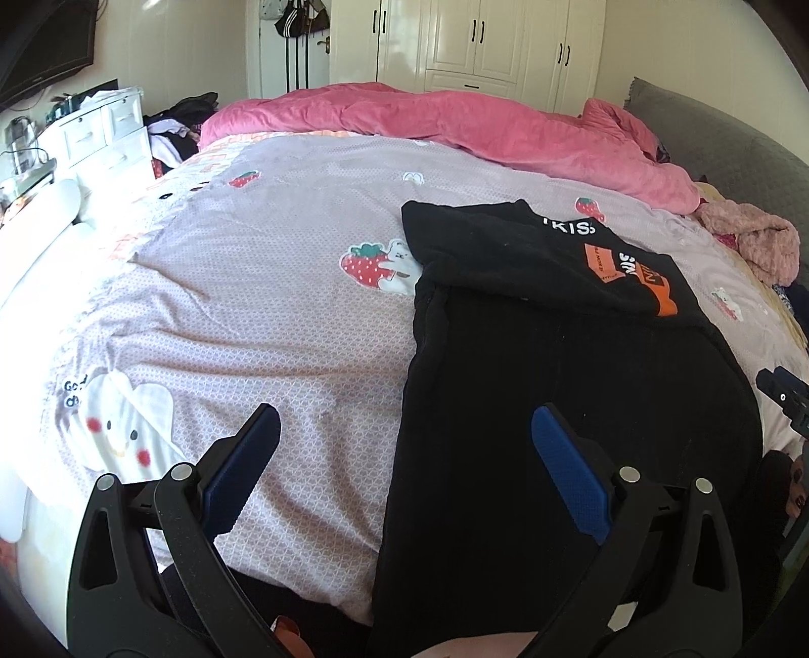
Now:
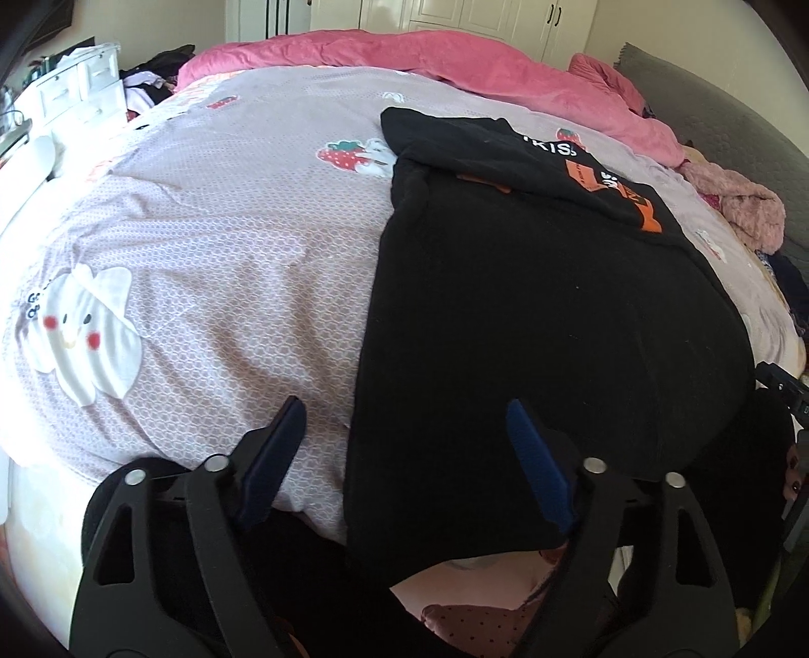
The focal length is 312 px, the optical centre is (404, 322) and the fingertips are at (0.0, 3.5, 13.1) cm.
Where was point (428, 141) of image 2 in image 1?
[448, 256]
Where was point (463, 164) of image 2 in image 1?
[482, 281]
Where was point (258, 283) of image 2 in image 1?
[295, 428]
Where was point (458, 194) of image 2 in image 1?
[477, 322]
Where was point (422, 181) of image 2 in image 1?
[443, 312]
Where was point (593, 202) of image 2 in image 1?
[609, 301]
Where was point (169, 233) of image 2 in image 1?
[204, 358]
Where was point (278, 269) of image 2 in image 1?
[312, 418]
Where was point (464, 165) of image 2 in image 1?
[483, 282]
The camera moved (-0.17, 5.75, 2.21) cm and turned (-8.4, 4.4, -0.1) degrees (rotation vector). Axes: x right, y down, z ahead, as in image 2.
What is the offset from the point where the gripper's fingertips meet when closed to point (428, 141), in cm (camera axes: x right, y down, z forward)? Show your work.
In image 1: (448, 256)
Lens distortion: too large to triangulate
Depth: about 25.1 cm
Right of the camera: about 2.2 cm
Down from the camera: about -16.6 cm
Offset = (right, down, depth) - fingertips = (2.2, -16.6, 25.1) - (0.0, 3.5, 13.1) = (2.2, -20.1, 12.0) cm
Between the fingers? no
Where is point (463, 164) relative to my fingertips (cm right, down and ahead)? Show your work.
In image 1: (482, 281)
Lens distortion: too large to triangulate
Depth: about 22.8 cm
Right of the camera: about 4.8 cm
Down from the camera: about -12.9 cm
Offset = (right, down, depth) - fingertips = (4.8, -12.9, 22.8) - (0.0, 3.5, 13.1) = (4.8, -16.4, 9.7) cm
Between the fingers? no
